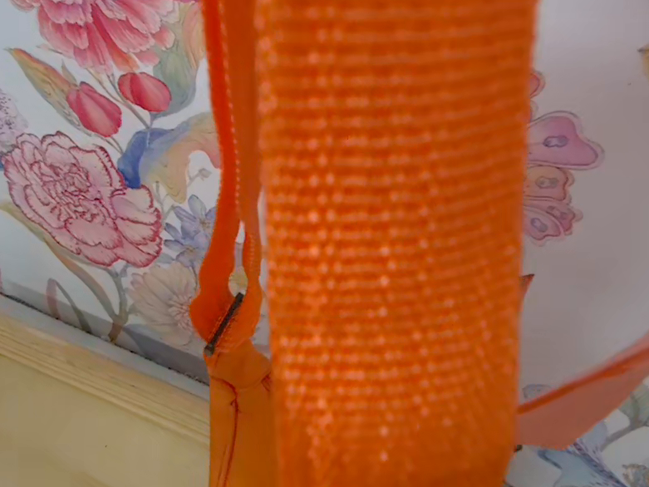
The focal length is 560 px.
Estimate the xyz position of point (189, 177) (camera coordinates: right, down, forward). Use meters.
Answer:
(-0.092, -0.043, 0.379)

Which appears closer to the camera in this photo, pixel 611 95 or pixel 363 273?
pixel 363 273

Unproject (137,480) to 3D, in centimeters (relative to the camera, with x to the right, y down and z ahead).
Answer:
(-15.2, 17.8, 45.2)

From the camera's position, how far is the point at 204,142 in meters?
0.35

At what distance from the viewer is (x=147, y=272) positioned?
47.1 centimetres

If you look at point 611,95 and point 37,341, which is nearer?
point 611,95

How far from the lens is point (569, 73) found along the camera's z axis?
0.795 ft

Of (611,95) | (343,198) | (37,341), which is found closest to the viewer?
(343,198)

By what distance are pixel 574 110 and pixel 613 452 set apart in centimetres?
25.1

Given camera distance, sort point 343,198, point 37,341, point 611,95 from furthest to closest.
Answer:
1. point 37,341
2. point 611,95
3. point 343,198

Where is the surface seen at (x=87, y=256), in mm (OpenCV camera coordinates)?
(-210, 10, 491)

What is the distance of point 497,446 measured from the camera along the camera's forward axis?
69 millimetres

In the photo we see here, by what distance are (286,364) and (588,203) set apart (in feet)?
0.84

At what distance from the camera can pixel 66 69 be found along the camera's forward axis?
0.36 metres

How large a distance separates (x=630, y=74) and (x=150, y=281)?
38.2 cm

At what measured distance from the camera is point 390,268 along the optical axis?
6.0cm

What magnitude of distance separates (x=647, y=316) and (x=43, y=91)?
0.40 meters

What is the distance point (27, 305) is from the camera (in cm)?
58.7

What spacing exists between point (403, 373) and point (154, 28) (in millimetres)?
298

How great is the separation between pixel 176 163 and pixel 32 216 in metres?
0.19

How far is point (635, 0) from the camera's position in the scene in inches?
8.49

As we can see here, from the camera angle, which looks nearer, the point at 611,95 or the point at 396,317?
the point at 396,317

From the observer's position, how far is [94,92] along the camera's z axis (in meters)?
0.36
